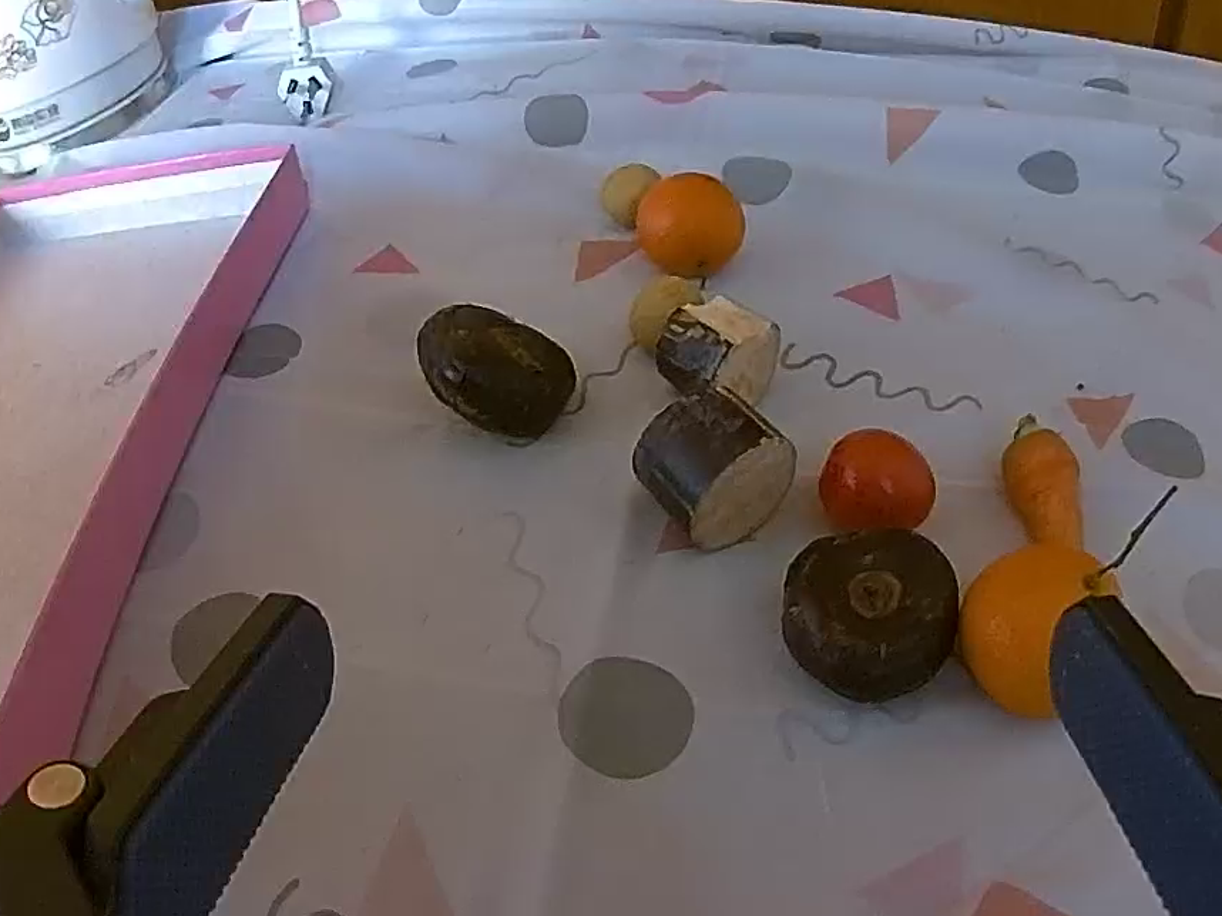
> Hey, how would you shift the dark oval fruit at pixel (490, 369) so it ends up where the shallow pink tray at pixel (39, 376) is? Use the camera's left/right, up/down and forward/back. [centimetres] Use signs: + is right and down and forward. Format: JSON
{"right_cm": -19.2, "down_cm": 0.6, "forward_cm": 2.5}
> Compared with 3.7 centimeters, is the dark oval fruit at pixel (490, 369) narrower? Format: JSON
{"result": false}
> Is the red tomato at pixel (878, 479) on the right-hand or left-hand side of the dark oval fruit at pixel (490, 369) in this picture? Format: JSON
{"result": "right"}
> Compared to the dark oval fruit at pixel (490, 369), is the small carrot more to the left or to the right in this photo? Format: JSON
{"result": "right"}
